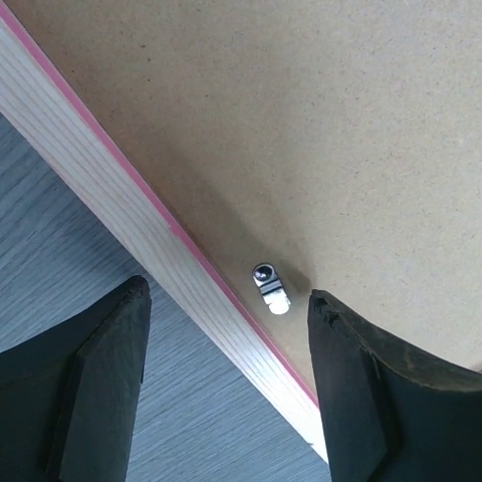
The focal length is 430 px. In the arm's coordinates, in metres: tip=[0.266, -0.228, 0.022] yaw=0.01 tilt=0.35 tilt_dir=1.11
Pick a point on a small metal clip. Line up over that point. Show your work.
Small metal clip: at (266, 278)
Spot straight below the gripper: (229, 295)
Gap right in the picture ≈ 0.014 m
Gap up in the picture ≈ 0.001 m
Picture right, in the arm's axes = (cos(yaw), sin(yaw)) = (cos(0.01), sin(0.01)) = (1.000, 0.010)
Picture up, in the arm's axes = (-sin(yaw), cos(yaw)) = (-0.010, 1.000)
Move = gap right × picture right + gap up × picture up = 0.014 × (1.000, 0.010) + 0.001 × (-0.010, 1.000) = (0.014, 0.001) m
Goal = tip + move = (0.266, -0.228) + (0.014, 0.001) = (0.280, -0.227) m
Length of the move = √(0.014² + 0.001²) = 0.014 m
Lined up already (within 0.02 m)? 0.014 < 0.02, so yes
